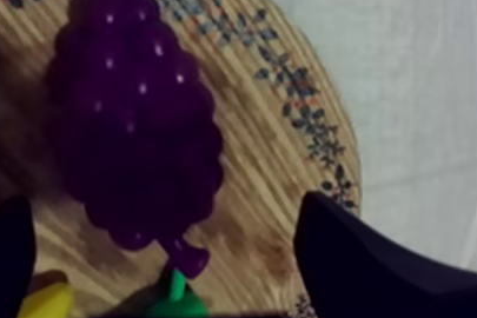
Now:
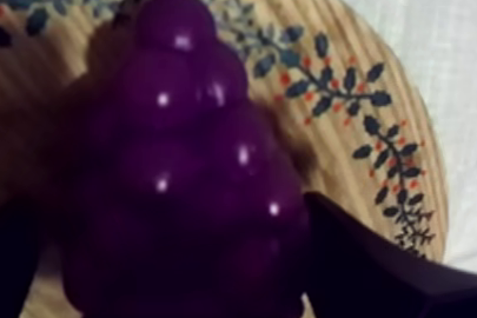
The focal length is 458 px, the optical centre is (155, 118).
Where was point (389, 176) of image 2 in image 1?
[289, 93]
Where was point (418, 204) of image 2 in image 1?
[321, 118]
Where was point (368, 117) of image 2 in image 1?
[261, 47]
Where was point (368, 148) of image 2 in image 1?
[266, 71]
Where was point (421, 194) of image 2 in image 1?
[321, 110]
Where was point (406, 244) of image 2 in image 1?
[321, 153]
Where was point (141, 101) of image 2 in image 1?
[99, 23]
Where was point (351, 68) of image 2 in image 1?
[241, 13]
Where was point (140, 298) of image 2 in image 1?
[104, 139]
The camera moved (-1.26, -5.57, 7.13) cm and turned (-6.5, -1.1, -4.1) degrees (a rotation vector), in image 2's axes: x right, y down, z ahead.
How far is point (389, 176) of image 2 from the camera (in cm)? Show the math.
Same point in image 1: (289, 93)
Lens distortion: too large to triangulate
Estimated depth: about 15.5 cm
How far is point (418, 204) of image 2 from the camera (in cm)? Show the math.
Same point in image 1: (321, 118)
Lens distortion: too large to triangulate
Estimated depth: about 16.3 cm
